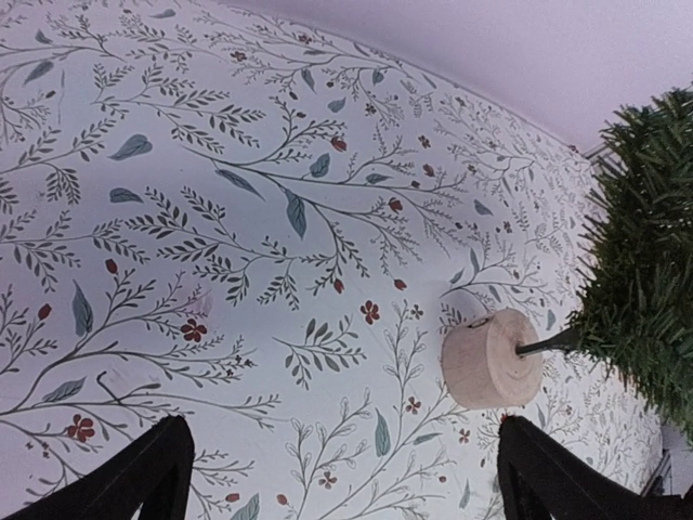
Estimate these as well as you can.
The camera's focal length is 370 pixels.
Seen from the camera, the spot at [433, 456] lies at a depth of 25.2 cm.
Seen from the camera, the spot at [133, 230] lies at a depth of 20.6 cm.
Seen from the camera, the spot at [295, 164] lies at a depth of 28.7 cm.
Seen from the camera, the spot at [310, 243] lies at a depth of 26.8 cm.
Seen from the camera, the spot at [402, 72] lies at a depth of 42.4 cm.
